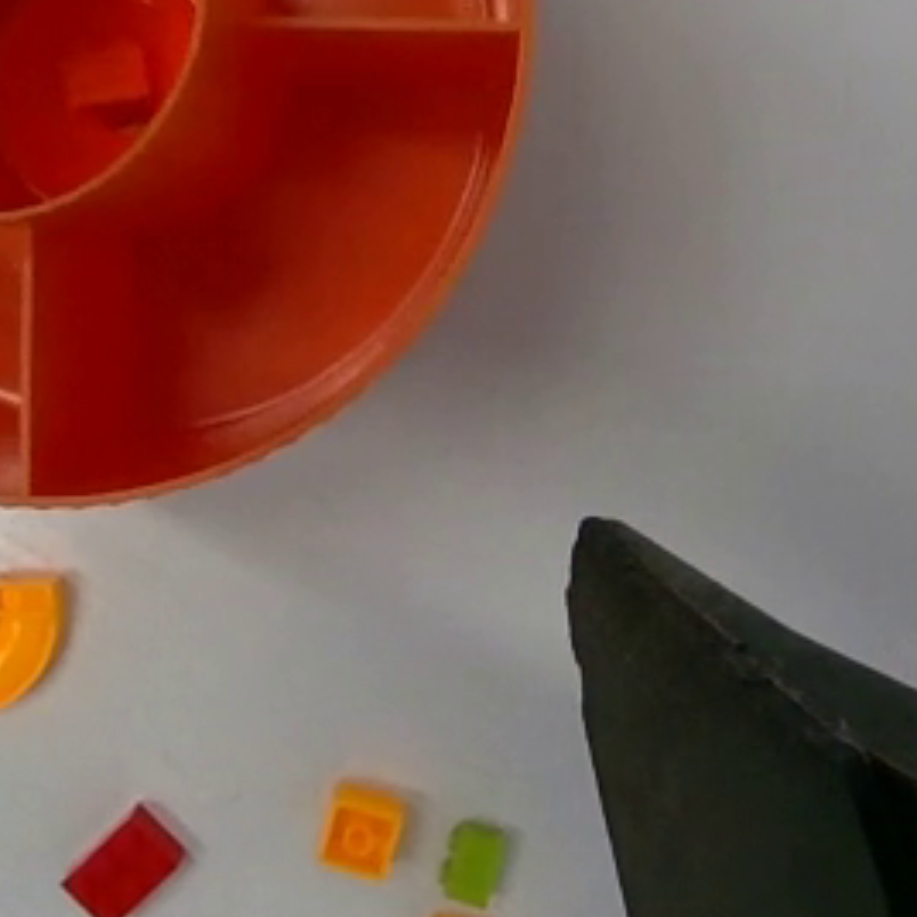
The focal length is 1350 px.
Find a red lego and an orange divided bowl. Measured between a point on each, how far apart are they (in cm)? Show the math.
Red lego: pixel (141, 857), depth ≈ 30.3 cm
Orange divided bowl: pixel (56, 25), depth ≈ 25.4 cm
Gap in the image plane ≈ 17.5 cm
Depth gap = 30.3 − 25.4 = 4.9 cm
Straight-line distance = √(gap in the image plane² + depth gap²) = √(17.5² + 4.9²) = 18.2 cm
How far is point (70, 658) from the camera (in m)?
0.310
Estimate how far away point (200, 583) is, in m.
0.304
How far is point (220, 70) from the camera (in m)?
0.189
